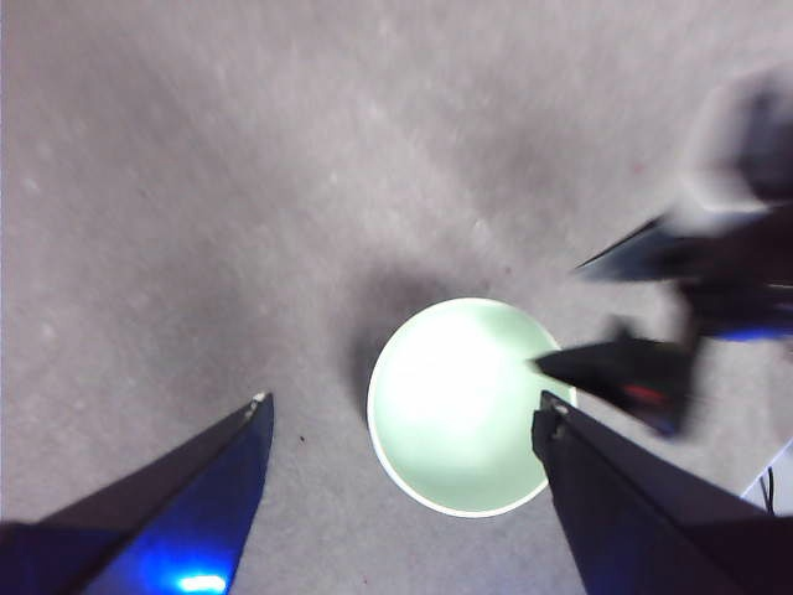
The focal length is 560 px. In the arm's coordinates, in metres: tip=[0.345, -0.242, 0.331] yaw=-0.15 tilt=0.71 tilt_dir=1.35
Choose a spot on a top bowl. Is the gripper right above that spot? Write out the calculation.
Top bowl: at (459, 410)
Going straight down, the gripper lands at: (385, 474)
Offset right in the image ≈ 0.058 m
Offset up in the image ≈ 0.047 m
Image right, in the arm's axes = (cos(yaw), sin(yaw)) = (cos(-0.15), sin(-0.15)) = (0.989, -0.149)
Image up, in the arm's axes = (-sin(yaw), cos(yaw)) = (0.149, 0.989)
Move = offset right * image right + offset up * image up = 0.058 * (0.989, -0.149) + 0.047 * (0.149, 0.989) = (0.064, 0.038) m
Target = tip + move = (0.345, -0.242) + (0.064, 0.038) = (0.409, -0.204) m
Length of the move = sqrt(0.064^2 + 0.038^2) = 0.074 m
Lined up (within 0.02 m)? 0.074 >= 0.02, so no
